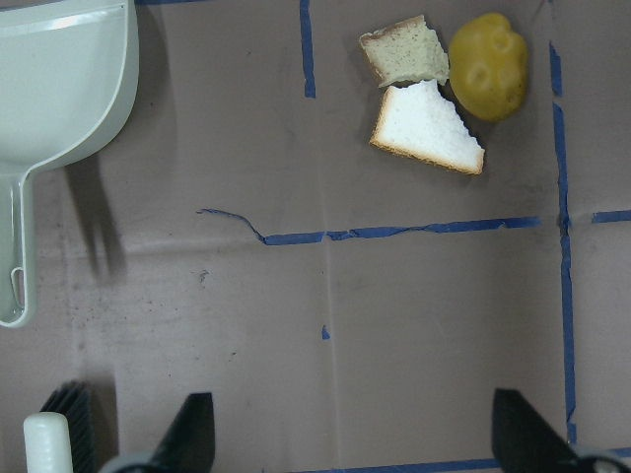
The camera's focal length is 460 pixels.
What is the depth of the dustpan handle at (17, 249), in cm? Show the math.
Actual size ≈ 12.5 cm
Opposite edges: (17, 174), (17, 326)
Apparent size = 326 - 174 = 152 px
Depth = focal length · actual size / apparent size = 460 · 12.5 / 152 = 37.8 cm
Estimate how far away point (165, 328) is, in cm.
45.2
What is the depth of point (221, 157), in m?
0.44
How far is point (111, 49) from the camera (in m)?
0.43
